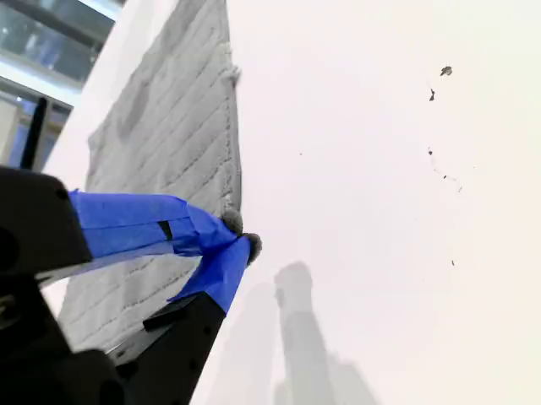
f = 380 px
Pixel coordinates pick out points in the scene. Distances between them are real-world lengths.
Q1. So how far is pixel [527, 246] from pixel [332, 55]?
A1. roughly 120 millimeters

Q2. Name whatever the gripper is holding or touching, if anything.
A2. Apparently the edge of a grey cloth

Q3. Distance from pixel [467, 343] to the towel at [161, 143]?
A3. roughly 272 millimeters

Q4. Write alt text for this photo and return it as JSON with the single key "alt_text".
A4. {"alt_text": "A black gripper with blue-taped fingers next to a grey quilted cloth on a white surface with a few dark marks."}

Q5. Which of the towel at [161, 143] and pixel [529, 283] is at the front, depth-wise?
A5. pixel [529, 283]

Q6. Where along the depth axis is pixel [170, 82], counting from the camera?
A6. roughly 343 millimeters

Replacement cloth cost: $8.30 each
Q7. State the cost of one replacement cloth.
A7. $8.30

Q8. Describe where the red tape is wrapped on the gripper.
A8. The tape on the gripper's fingers is blue, not red.

